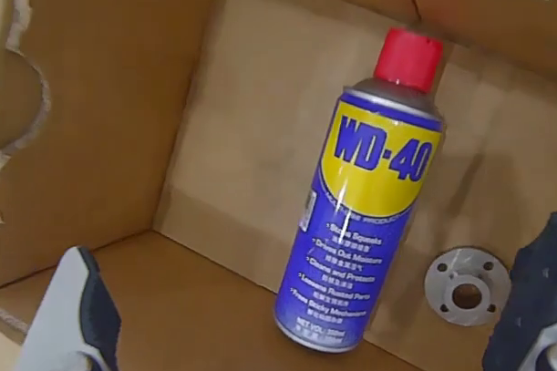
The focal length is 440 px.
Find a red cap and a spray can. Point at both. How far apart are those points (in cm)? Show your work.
Red cap: at (407, 61), depth ≈ 23.9 cm
Spray can: at (383, 139), depth ≈ 23.3 cm
Difference in the image plane ≈ 4.7 cm
Depth difference = 23.9 - 23.3 = 0.6 cm
Distance = √(difference in the image plane² + depth difference²) = √(4.7² + 0.6²) = 4.7 cm
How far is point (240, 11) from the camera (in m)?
0.310
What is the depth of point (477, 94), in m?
0.276
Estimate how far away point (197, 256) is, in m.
0.345
